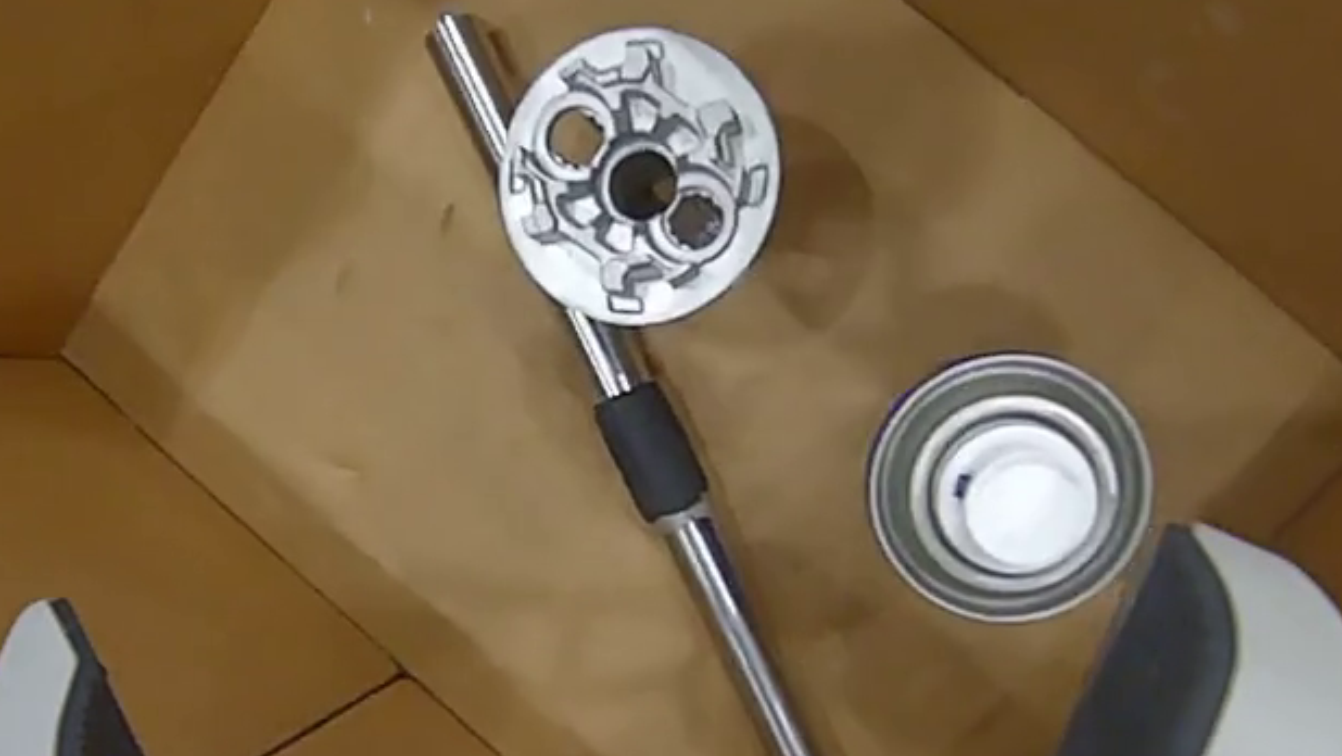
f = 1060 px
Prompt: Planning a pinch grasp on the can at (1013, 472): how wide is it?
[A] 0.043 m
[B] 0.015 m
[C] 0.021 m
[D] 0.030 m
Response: A

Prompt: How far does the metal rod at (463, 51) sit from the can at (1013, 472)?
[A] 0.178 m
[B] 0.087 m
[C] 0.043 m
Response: A

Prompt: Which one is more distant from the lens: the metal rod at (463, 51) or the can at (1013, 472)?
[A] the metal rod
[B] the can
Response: A

